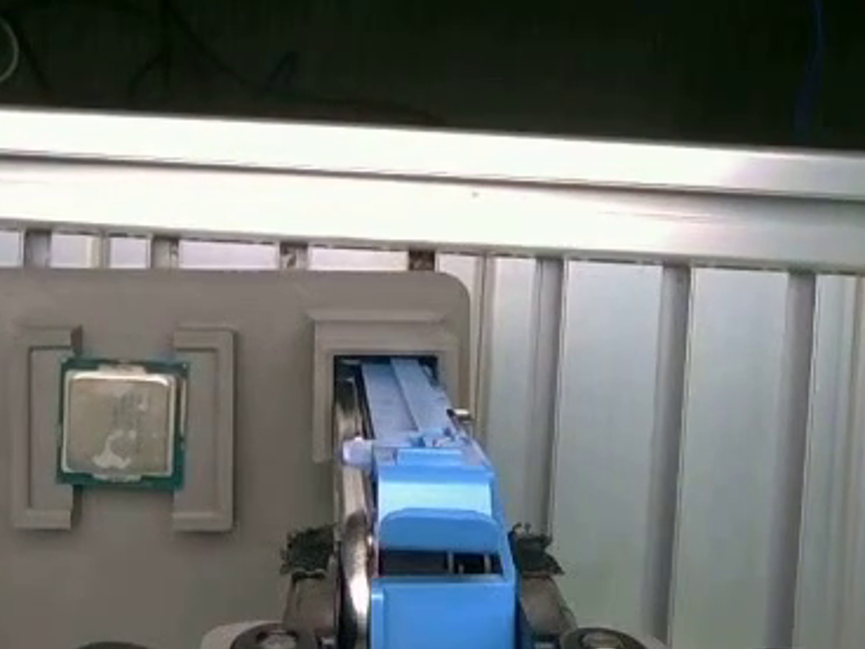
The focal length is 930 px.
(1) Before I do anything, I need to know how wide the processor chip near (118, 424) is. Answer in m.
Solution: 0.036 m
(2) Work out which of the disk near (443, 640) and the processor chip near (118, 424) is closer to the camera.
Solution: the disk
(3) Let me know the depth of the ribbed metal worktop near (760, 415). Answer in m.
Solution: 0.286 m
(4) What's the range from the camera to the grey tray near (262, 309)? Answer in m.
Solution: 0.278 m
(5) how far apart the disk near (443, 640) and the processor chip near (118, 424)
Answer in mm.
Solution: 157 mm
